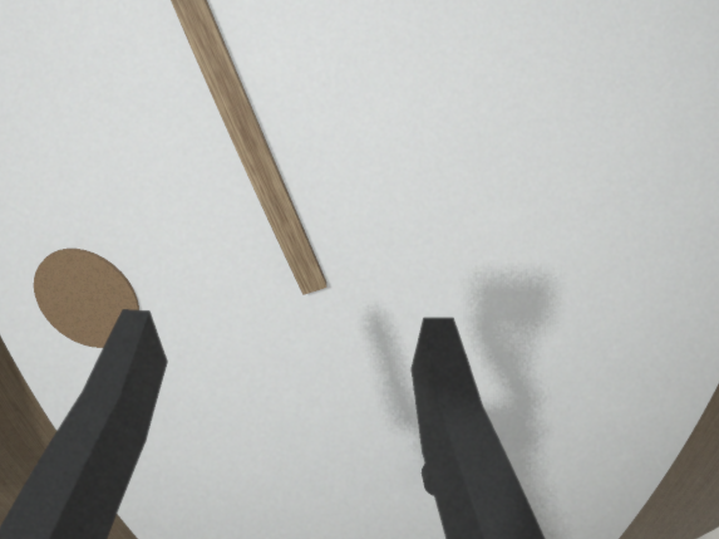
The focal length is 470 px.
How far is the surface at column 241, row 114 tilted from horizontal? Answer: 0°
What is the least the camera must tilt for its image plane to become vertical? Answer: 58°
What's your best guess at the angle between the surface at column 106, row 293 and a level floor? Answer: 0°
